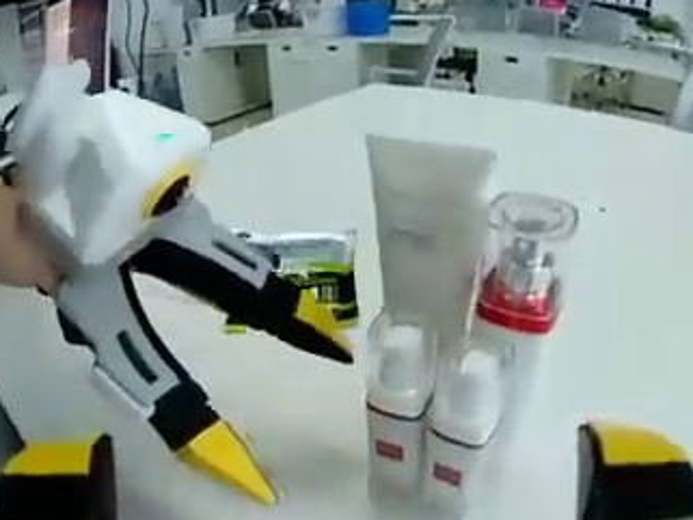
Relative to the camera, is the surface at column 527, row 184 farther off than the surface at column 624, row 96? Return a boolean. False
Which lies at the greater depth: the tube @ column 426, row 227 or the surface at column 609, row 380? The surface at column 609, row 380.
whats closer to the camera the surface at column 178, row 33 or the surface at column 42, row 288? The surface at column 42, row 288.
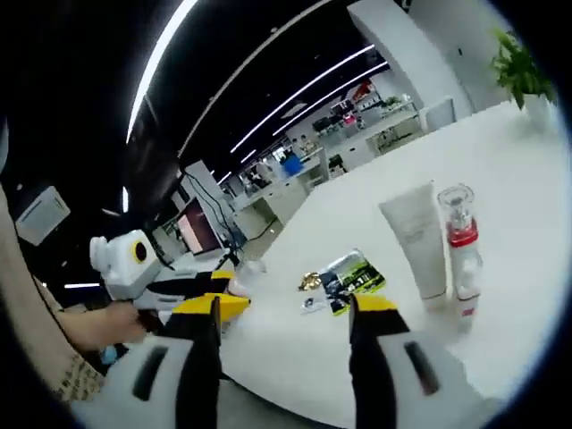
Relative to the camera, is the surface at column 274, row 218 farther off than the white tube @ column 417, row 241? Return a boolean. True
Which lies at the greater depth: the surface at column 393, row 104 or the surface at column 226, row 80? The surface at column 393, row 104.
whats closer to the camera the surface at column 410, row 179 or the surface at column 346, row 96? The surface at column 410, row 179.
